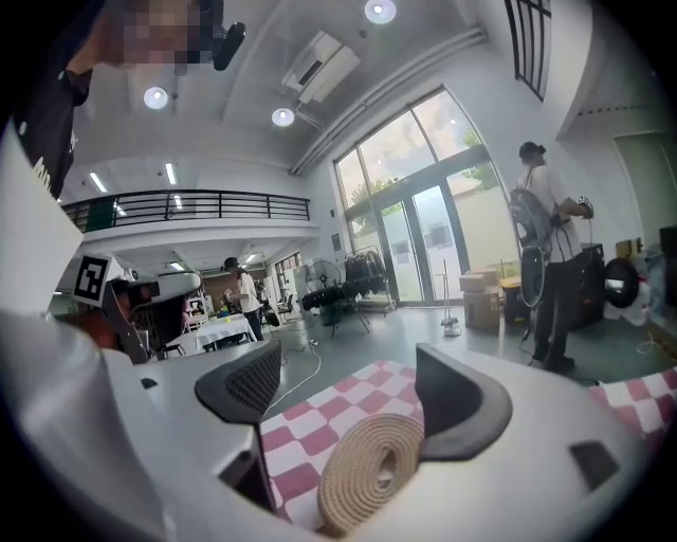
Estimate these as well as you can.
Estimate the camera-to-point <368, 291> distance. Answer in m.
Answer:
2.68
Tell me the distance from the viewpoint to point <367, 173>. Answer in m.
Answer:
3.65
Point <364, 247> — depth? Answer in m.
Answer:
4.07
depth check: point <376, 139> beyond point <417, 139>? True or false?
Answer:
true
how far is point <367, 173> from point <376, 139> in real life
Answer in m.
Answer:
0.92
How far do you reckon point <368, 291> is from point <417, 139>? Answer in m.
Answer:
3.27
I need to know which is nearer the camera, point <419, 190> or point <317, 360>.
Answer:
point <317, 360>
